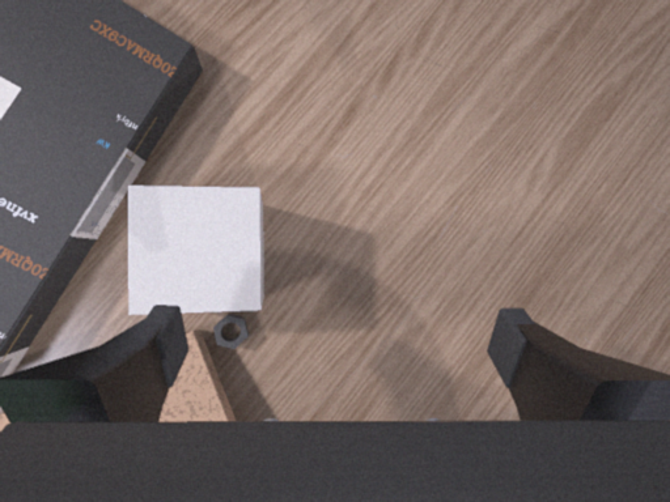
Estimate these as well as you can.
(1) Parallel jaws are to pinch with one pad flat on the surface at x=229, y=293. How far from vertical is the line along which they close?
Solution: 0°
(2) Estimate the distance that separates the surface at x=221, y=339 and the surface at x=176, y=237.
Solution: 7 centimeters
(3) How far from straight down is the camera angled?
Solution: 9°
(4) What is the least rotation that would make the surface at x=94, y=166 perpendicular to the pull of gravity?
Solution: 0°
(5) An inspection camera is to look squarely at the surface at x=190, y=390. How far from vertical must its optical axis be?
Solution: 9°
